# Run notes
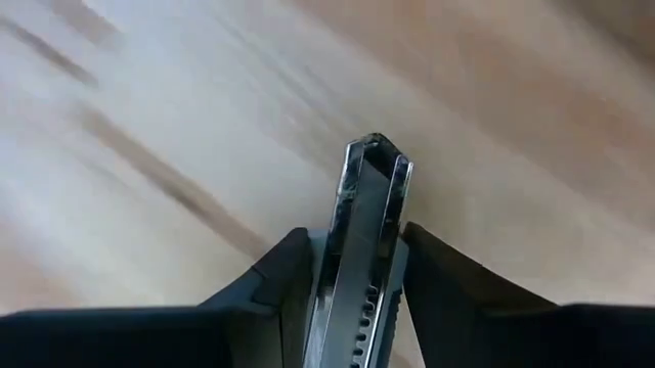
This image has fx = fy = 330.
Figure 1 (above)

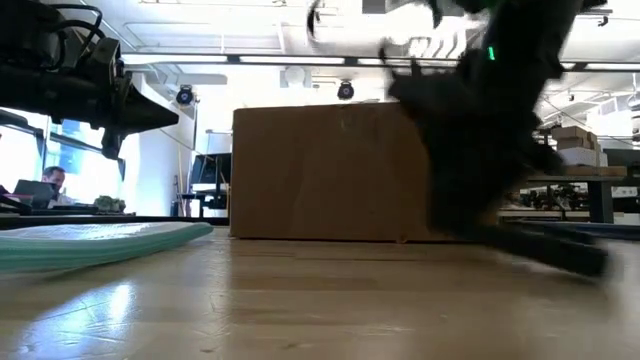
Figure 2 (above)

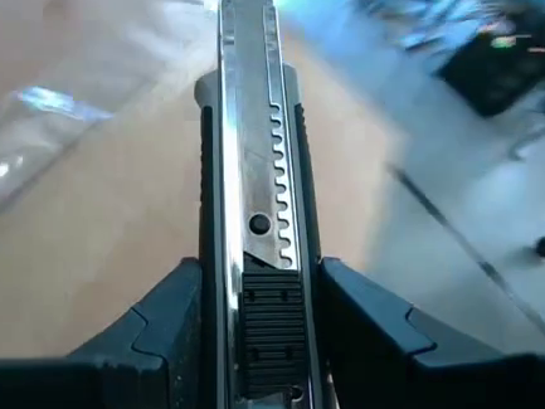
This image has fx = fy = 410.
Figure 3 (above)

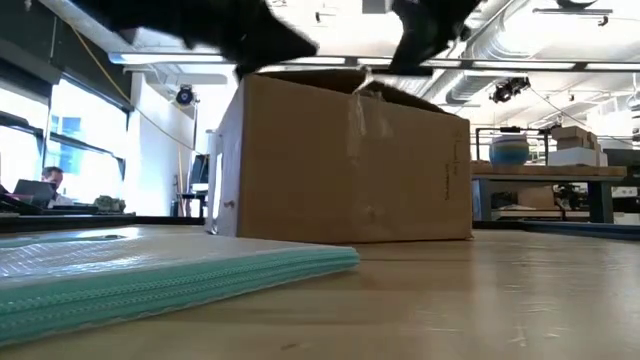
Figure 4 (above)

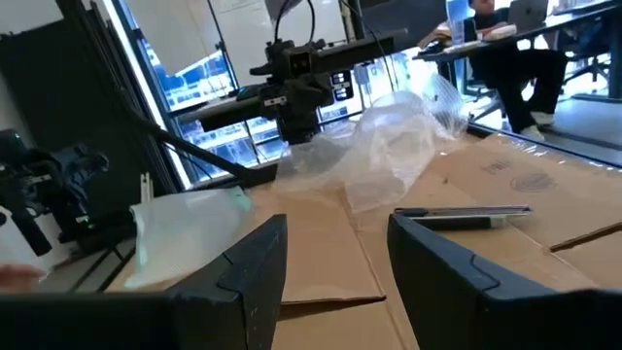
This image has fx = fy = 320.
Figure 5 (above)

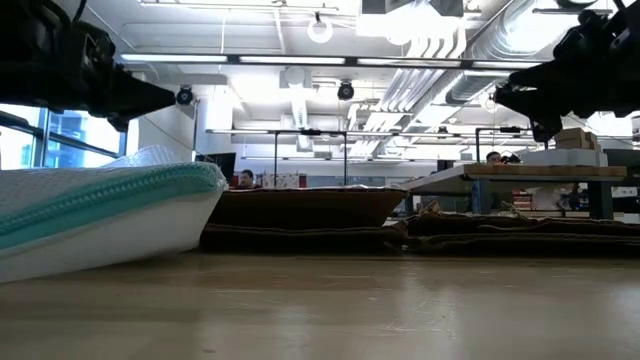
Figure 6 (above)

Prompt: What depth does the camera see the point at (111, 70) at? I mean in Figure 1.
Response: 13.6 cm

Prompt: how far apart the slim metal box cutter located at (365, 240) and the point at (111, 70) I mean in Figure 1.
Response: 12.6 cm

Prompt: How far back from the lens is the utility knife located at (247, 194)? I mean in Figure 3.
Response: 10.3 cm

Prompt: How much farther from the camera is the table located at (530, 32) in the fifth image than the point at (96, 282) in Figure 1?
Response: 226.3 cm

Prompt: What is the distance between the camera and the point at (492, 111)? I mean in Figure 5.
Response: 315.3 cm

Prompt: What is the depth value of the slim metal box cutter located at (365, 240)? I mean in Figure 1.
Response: 9.7 cm

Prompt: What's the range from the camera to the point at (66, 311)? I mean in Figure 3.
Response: 29.6 cm

